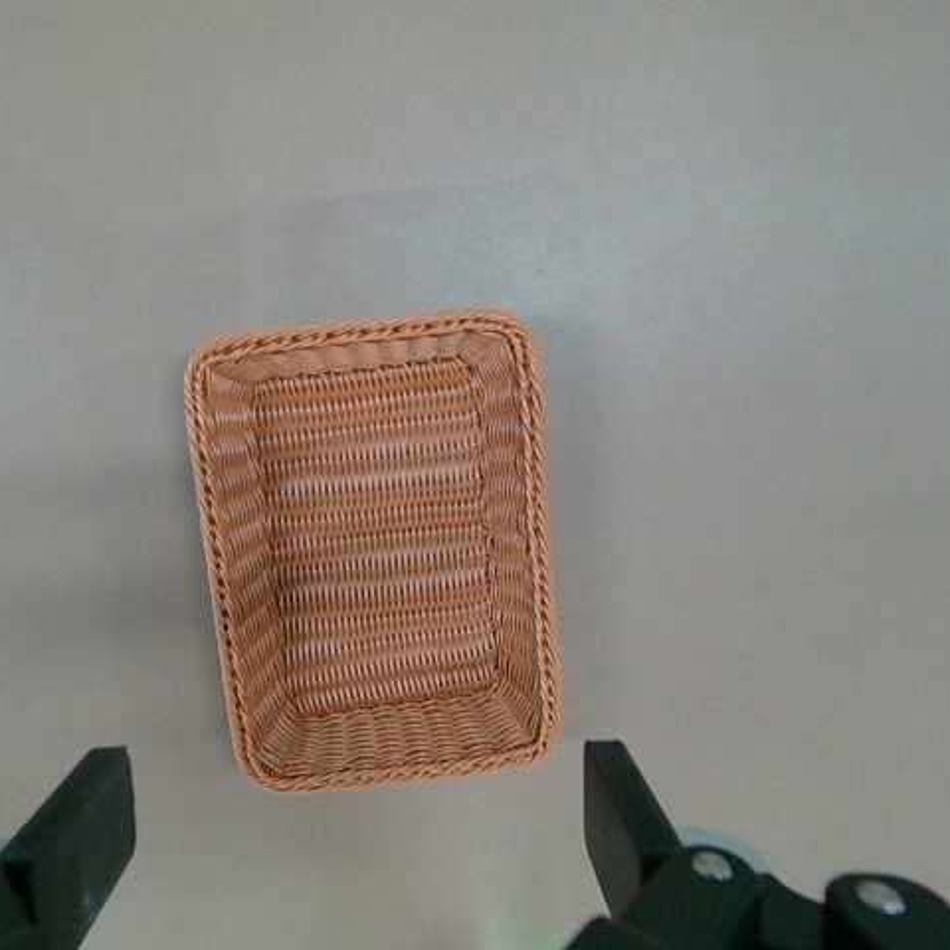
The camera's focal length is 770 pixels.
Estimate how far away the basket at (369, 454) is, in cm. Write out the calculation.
Physical size ≈ 33.7 cm
Opposite edges: (355, 323), (405, 778)
Apparent size = sqrt((405 - 355)^2 + (778 - 323)^2) = 458 px
Depth = focal length * physical size / apparent size = 770 * 33.7 / 458 = 56.7 cm
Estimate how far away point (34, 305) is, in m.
0.572
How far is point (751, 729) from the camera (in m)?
0.643
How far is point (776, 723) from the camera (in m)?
0.642
